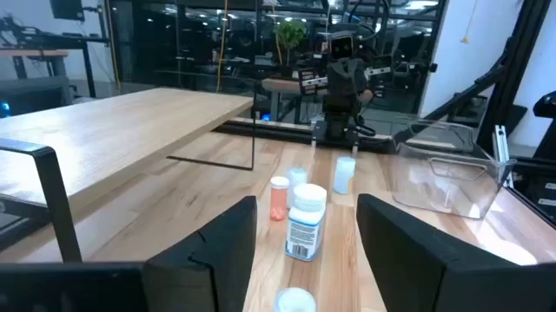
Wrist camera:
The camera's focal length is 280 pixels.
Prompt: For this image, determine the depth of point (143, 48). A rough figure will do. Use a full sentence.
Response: From the look of it, point (143, 48) is 3.5 meters from the camera.

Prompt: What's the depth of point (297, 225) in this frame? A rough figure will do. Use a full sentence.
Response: From the viewpoint of this photo, point (297, 225) is 0.3 meters away.

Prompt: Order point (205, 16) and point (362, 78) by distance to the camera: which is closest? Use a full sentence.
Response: Between point (205, 16) and point (362, 78), the one closer to the camera is point (362, 78).

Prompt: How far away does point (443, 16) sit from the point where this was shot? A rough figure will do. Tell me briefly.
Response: Point (443, 16) appears at a camera distance of 3.0 meters.

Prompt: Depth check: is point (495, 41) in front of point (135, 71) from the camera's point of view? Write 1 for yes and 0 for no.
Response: 1

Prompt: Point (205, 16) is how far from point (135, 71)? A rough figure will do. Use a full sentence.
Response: A string stretched from point (135, 71) to point (205, 16) would measure 1.2 meters.

